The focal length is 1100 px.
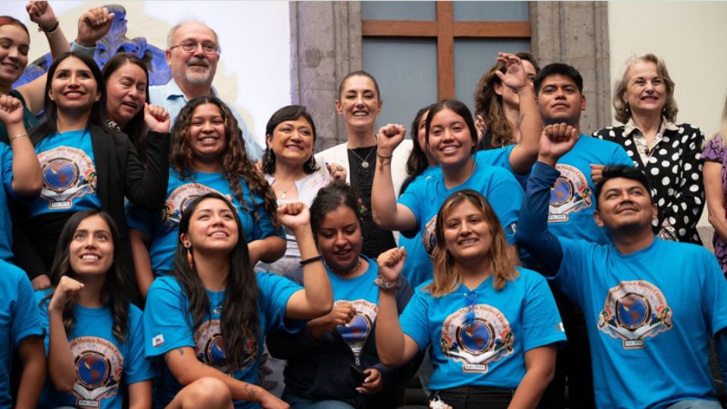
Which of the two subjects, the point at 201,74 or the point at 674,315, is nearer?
the point at 674,315

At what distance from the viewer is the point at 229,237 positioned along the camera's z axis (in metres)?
4.53

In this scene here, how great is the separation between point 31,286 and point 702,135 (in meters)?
3.38

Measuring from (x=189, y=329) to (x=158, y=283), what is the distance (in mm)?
240

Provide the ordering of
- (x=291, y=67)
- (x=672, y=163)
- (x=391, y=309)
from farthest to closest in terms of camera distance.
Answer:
(x=291, y=67)
(x=672, y=163)
(x=391, y=309)

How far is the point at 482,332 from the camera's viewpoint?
4.39 metres

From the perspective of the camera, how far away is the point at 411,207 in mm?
5082

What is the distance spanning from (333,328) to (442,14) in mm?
4188

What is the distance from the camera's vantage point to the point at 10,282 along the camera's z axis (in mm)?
4203

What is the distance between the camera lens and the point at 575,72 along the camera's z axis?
5379 mm

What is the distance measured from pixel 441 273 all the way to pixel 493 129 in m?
1.43

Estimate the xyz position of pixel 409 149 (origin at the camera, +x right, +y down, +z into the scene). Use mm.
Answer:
(251, -301, 6012)

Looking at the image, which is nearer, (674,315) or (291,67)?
(674,315)

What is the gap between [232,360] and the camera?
4.37m

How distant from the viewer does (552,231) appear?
16.4ft

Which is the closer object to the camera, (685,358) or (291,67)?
(685,358)

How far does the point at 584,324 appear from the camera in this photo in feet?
16.3

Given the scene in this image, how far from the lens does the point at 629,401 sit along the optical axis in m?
4.45

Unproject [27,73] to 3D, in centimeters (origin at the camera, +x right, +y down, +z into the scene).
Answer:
(-222, -87, 726)

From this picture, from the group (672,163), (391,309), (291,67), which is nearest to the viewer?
(391,309)

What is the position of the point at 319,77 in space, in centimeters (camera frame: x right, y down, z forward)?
(-31, -91, 790)

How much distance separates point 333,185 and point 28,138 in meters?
1.39

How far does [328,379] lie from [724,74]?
15.6 ft
